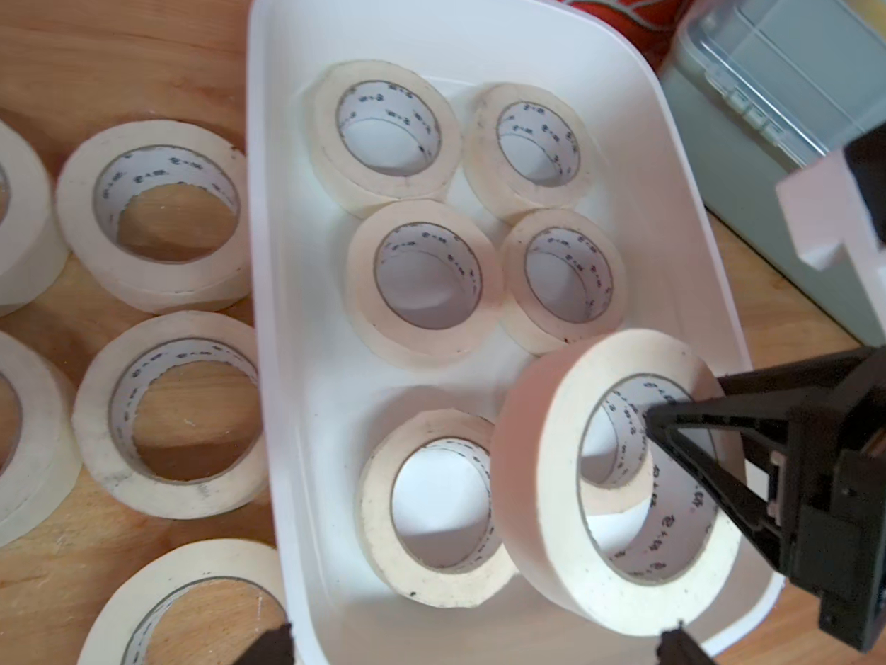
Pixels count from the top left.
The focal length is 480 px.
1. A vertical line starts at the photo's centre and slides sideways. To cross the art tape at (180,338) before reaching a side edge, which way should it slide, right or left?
left
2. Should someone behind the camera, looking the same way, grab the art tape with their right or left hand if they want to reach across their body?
right
